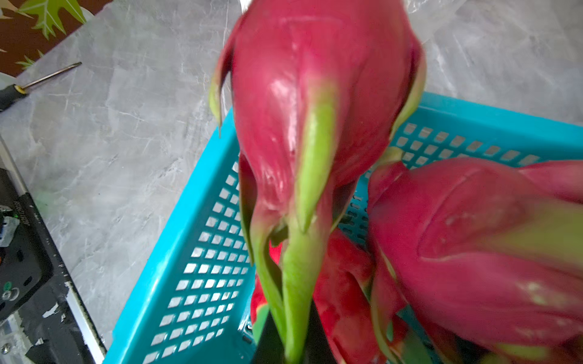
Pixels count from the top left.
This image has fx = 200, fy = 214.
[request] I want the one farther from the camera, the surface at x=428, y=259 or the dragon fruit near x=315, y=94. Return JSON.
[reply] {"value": "surface at x=428, y=259"}
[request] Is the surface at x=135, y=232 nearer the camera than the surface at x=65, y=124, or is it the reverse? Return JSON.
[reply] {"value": "surface at x=135, y=232"}
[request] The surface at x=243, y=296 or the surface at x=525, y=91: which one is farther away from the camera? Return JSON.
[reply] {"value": "surface at x=525, y=91"}
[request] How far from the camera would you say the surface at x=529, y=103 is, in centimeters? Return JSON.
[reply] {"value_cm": 23.6}
